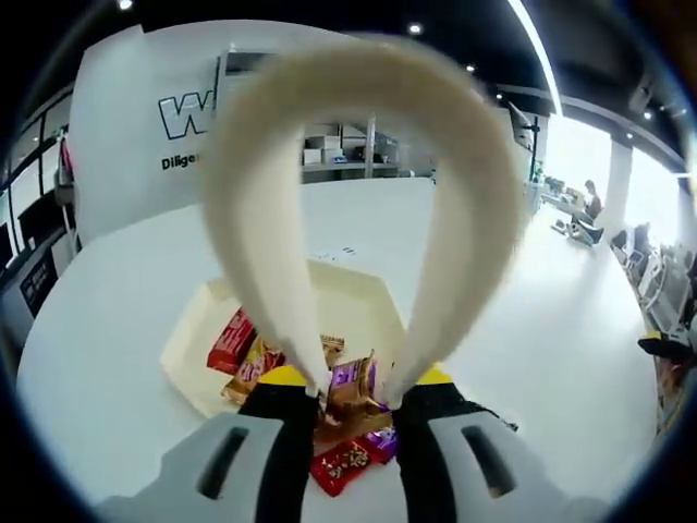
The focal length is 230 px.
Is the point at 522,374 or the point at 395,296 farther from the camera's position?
the point at 395,296

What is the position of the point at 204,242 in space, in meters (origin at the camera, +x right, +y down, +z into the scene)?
(-0.281, -0.037, 0.367)

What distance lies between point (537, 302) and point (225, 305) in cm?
39.9

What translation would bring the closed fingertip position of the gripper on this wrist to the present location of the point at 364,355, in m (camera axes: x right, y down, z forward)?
(0.011, 0.026, 0.052)

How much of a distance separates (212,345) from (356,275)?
0.518 feet

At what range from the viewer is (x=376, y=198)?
2.176ft

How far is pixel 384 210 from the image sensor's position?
0.557 m

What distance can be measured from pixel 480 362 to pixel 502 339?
48 millimetres

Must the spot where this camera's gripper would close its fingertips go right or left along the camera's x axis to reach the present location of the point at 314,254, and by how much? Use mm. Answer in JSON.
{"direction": "left", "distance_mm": 57}

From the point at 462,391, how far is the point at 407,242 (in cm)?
28.3

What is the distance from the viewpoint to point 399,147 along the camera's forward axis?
2374 millimetres

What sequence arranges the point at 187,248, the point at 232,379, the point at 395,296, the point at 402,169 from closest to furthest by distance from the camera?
the point at 232,379 → the point at 395,296 → the point at 187,248 → the point at 402,169

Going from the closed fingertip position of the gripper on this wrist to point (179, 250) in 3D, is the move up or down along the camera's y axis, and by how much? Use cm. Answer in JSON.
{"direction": "up", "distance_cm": 7.3}

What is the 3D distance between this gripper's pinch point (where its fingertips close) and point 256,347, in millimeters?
83

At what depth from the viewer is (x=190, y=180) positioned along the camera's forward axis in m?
1.705

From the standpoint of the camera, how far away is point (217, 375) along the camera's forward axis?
5.59 inches

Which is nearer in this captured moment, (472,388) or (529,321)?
(472,388)

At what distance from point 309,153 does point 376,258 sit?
82.76 inches

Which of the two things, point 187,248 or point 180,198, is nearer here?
point 187,248

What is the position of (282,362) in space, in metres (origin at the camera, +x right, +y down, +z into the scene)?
(-0.052, 0.074, 0.153)

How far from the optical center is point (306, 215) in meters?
0.505

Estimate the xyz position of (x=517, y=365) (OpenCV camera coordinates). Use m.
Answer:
(0.160, 0.100, 0.164)

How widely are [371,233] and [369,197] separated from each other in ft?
0.933

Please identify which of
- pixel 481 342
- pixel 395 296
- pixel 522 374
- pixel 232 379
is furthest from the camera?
pixel 395 296

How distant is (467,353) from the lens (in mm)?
186

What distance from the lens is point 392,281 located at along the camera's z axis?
0.287 m

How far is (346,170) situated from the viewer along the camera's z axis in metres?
2.380
